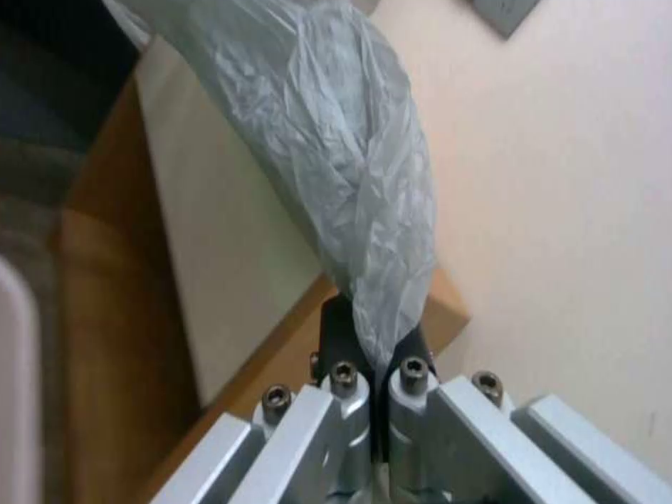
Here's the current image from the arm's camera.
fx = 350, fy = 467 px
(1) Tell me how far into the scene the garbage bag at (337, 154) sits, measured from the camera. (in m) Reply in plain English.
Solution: The z-distance from the camera to the garbage bag at (337, 154) is 0.120 m.
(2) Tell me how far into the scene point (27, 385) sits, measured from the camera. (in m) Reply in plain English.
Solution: The z-distance from the camera to point (27, 385) is 0.203 m.
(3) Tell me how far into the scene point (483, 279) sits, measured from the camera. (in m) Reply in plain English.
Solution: The z-distance from the camera to point (483, 279) is 0.489 m.
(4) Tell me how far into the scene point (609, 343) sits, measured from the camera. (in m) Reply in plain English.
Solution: The z-distance from the camera to point (609, 343) is 0.398 m.
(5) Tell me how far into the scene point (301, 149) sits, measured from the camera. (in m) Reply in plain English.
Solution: The z-distance from the camera to point (301, 149) is 0.123 m.
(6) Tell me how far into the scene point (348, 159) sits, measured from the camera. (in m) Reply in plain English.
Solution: The z-distance from the camera to point (348, 159) is 0.118 m.
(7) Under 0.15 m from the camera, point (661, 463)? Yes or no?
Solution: No.
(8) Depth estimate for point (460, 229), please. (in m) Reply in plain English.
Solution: In this image, the depth of point (460, 229) is roughly 0.518 m.
